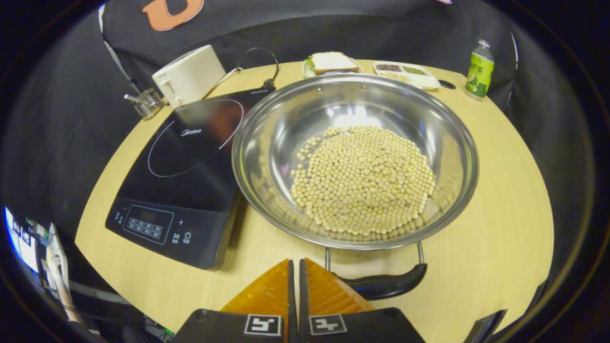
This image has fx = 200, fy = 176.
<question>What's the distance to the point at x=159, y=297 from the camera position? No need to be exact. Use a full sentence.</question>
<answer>The range from the camera to the point at x=159, y=297 is 17 cm.</answer>
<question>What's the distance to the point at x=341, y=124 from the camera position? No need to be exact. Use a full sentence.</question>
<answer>The range from the camera to the point at x=341, y=124 is 30 cm.</answer>
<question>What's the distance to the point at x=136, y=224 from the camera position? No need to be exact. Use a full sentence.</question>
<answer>The range from the camera to the point at x=136, y=224 is 19 cm.</answer>
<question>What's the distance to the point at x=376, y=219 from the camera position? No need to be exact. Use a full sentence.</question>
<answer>The range from the camera to the point at x=376, y=219 is 20 cm.</answer>
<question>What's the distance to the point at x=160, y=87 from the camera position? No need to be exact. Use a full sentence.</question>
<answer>The range from the camera to the point at x=160, y=87 is 39 cm.</answer>
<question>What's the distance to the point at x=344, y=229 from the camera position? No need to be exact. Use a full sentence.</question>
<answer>The range from the camera to the point at x=344, y=229 is 20 cm.</answer>
